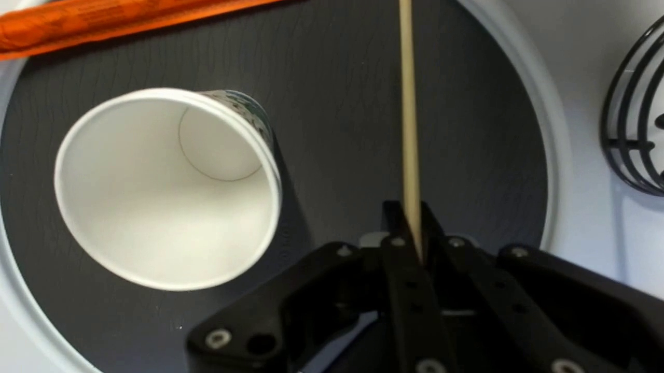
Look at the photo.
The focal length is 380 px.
For the spot at (x=510, y=289) versus the spot at (x=314, y=154), closer to the camera is the spot at (x=510, y=289).
Depth-wise, the spot at (x=642, y=48) exceeds the spot at (x=224, y=318) by 19 centimetres.
The scene depth at the spot at (x=66, y=357) is 33 centimetres.
The spot at (x=351, y=90) lies at roughly 26 centimetres from the camera.
The spot at (x=371, y=110) sits 27 centimetres from the camera.
The distance separating the spot at (x=371, y=110) and the spot at (x=224, y=318) is roughly 20 centimetres.
